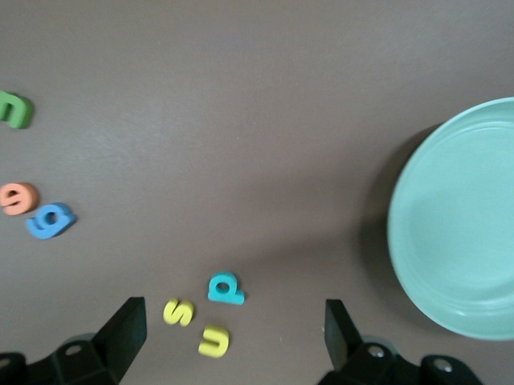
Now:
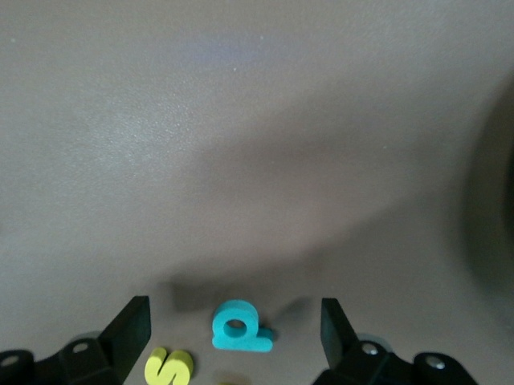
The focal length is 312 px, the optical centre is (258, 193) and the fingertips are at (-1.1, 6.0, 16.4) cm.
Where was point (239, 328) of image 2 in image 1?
[225, 288]
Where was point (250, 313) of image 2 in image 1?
[232, 279]
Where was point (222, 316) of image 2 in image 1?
[215, 280]
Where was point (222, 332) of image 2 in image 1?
[214, 290]
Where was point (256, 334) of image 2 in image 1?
[235, 292]
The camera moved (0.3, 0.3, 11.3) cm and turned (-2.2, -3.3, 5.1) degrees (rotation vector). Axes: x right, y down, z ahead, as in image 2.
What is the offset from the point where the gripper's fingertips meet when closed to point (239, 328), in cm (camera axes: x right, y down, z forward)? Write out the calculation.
Match in image 1: (225, 288)
Lens distortion: small
Without the rotation = (225, 288) rotated by (2.2, 3.3, -5.1) degrees = (251, 276)
Parallax in y = 276 - 328 = -52 px
Pixels from centre = 276 - 193 = 83 px
Depth = (focal length * move down - pixels from centre * move ahead) / parallax = (312 * 0.3 - 83 * 11.3) / (-52) = (93.6 - 937.9) / (-52) = -844.3 / (-52) = 16.2 cm
Right of the camera = (x - centre x) * depth / focal length = (239 - 258) * 16.2 / 312 = -1.0 cm
Down from the camera = (y - centre y) * depth / focal length = (328 - 193) * 16.2 / 312 = 7.0 cm
Offset = (right, down, depth) - fingertips = (-1.0, 7.0, 16.2) - (-1.1, 6.0, 16.4) = (0.1, 1.0, -0.2) cm
Between the fingers? maybe
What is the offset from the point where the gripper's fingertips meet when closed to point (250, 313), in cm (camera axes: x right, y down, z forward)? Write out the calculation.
Match in image 1: (232, 279)
Lens distortion: small
Without the rotation = (232, 279) rotated by (2.2, 3.3, -5.1) degrees = (257, 267)
Parallax in y = 267 - 313 = -46 px
Pixels from centre = 267 - 193 = 74 px
Depth = (focal length * move down - pixels from centre * move ahead) / parallax = (312 * 0.3 - 74 * 11.3) / (-46) = (93.6 - 836.2) / (-46) = -742.6 / (-46) = 16.1 cm
Right of the camera = (x - centre x) * depth / focal length = (250 - 258) * 16.1 / 312 = -0.4 cm
Down from the camera = (y - centre y) * depth / focal length = (313 - 193) * 16.1 / 312 = 6.2 cm
Offset = (right, down, depth) - fingertips = (-0.4, 6.2, 16.1) - (-1.1, 6.0, 16.4) = (0.7, 0.2, -0.3) cm
Between the fingers? yes
